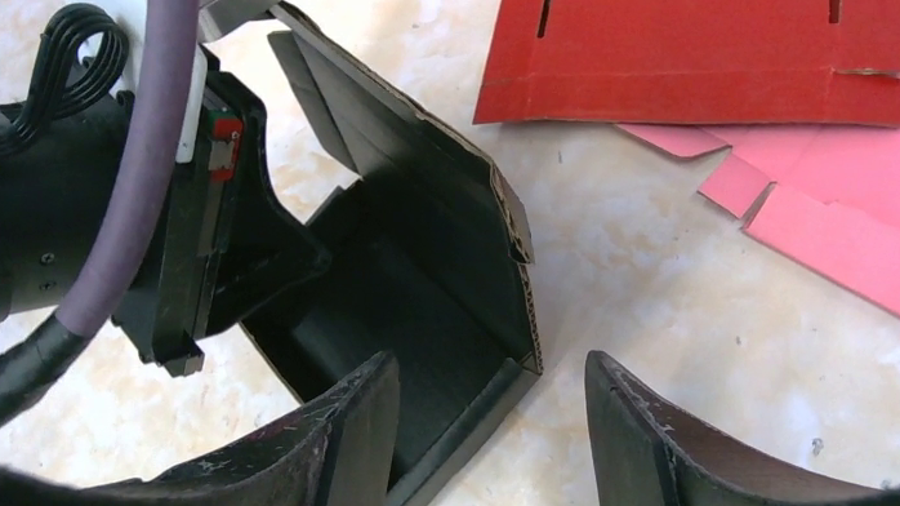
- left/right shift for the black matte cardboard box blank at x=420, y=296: Left 3.6 centimetres.
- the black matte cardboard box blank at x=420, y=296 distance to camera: 25.8 centimetres.
